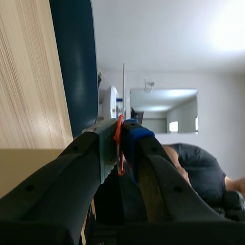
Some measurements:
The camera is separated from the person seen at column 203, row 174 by 40.8 inches.
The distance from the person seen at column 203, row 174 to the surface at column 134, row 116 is 81.0 inches.
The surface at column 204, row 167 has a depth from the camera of 41.4 inches.
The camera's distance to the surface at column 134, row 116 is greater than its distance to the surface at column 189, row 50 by 37.4 inches.
